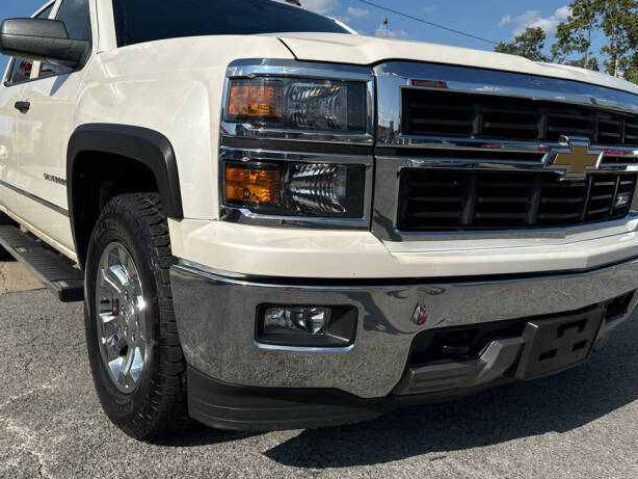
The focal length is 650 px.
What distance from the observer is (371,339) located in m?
1.83

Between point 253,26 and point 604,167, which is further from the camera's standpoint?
point 253,26

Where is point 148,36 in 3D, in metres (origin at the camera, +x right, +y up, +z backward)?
(-0.76, 0.90, -2.86)

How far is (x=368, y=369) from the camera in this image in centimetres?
187

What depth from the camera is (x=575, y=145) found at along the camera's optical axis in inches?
86.5

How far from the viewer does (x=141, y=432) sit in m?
2.21

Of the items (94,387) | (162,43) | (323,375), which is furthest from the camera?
(94,387)

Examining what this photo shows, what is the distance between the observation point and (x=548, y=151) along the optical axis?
210 centimetres

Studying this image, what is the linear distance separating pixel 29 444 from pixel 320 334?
1204 mm

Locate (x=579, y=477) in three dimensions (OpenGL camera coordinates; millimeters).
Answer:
(855, -782, -2157)

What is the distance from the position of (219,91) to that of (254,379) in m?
0.82

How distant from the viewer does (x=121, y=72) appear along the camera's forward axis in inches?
97.8

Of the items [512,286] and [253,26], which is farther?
[253,26]

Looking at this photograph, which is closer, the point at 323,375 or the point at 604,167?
the point at 323,375

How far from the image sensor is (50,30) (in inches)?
108

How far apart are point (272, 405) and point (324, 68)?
975 millimetres

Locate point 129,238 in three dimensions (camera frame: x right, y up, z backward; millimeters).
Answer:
(-645, 4, -2191)

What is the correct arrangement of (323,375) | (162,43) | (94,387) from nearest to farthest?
(323,375) < (162,43) < (94,387)

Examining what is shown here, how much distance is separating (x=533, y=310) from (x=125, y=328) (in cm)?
144

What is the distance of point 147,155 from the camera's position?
208 cm

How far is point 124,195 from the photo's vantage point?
92.8 inches

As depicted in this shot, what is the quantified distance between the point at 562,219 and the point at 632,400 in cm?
106

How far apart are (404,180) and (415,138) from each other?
0.40ft
